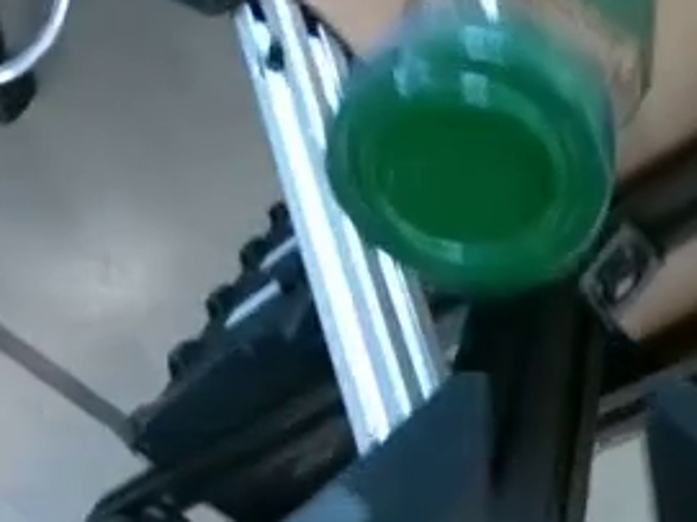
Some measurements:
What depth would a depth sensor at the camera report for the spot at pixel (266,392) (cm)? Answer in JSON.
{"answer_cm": 33.5}
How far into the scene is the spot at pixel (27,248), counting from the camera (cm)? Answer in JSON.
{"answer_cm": 140.5}
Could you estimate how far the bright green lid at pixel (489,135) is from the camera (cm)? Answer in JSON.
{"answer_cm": 13.8}
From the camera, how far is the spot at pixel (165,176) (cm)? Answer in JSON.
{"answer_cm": 122.5}
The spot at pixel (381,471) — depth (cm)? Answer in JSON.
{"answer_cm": 7.7}
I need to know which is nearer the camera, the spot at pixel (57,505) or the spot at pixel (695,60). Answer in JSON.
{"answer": "spot at pixel (695,60)"}
